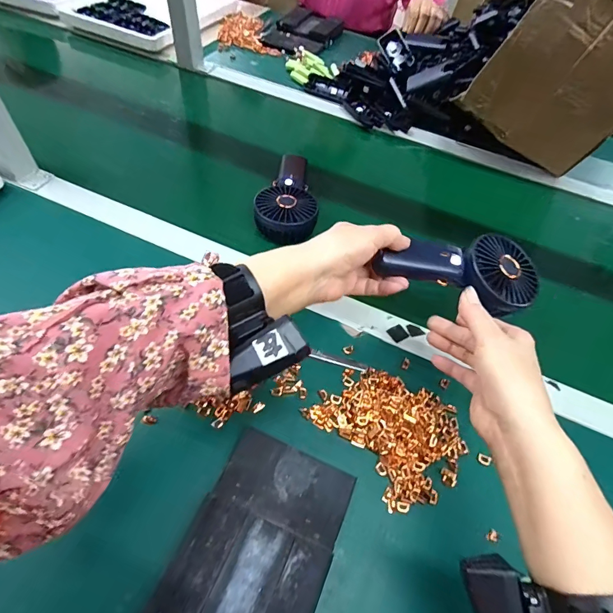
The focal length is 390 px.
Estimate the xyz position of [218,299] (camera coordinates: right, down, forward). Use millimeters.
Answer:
(-61, -5, 272)

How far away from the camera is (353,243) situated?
0.337m

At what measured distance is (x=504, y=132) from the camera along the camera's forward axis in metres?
0.693

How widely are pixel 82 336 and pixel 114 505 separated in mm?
268

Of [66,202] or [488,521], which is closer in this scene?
[488,521]

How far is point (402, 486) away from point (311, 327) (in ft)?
0.619

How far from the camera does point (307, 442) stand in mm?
385

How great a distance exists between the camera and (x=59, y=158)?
0.607 meters

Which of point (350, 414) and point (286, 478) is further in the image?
point (350, 414)

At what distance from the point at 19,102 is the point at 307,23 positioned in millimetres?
776

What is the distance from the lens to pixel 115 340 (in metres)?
0.242

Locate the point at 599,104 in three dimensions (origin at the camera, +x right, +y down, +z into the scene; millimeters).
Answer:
(468, -322, 618)

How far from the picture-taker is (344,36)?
1126mm

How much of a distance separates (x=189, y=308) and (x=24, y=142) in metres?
0.512

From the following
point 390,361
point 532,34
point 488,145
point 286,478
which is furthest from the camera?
point 488,145

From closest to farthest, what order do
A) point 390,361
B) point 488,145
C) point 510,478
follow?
point 510,478, point 390,361, point 488,145

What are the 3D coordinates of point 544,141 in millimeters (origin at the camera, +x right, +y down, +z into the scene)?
(421, -291, 685)

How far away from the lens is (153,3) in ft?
3.604

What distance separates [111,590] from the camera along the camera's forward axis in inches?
15.14

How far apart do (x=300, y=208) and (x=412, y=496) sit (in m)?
0.364

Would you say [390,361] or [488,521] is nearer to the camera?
[488,521]

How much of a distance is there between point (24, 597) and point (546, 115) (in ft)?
3.073

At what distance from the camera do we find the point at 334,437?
38.9 centimetres
